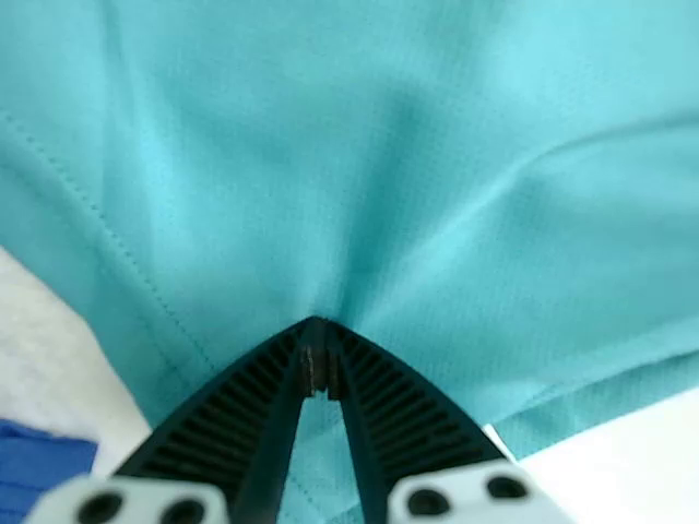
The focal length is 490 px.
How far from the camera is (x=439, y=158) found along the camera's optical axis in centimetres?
11.1

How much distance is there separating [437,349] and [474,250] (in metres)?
0.03

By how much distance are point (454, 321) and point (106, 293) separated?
8.5 centimetres

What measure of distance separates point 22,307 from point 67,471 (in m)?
0.04

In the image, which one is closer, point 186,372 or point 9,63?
point 9,63

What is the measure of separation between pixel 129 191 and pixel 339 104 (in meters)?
0.05

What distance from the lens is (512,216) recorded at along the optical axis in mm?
121

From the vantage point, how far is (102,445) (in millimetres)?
131

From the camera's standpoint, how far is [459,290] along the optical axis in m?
0.13

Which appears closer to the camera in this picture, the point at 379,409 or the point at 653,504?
the point at 379,409

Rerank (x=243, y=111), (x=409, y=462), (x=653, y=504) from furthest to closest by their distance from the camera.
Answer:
1. (x=653, y=504)
2. (x=243, y=111)
3. (x=409, y=462)

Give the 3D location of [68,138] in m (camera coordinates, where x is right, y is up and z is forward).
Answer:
(-0.060, 0.026, 0.105)

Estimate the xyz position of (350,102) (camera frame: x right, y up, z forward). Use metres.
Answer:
(0.000, 0.035, 0.108)

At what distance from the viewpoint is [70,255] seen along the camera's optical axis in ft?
0.36

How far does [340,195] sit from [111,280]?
0.06 m

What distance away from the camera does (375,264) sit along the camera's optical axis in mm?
120

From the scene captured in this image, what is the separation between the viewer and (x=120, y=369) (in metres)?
0.12

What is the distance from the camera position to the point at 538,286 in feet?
0.42

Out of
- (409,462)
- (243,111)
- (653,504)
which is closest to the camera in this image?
(409,462)

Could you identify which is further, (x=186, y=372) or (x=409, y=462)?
(x=186, y=372)

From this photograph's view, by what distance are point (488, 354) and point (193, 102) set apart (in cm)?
9.4

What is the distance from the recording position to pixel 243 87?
0.347 feet

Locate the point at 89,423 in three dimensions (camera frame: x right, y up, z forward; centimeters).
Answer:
(-6.7, -4.2, 12.8)
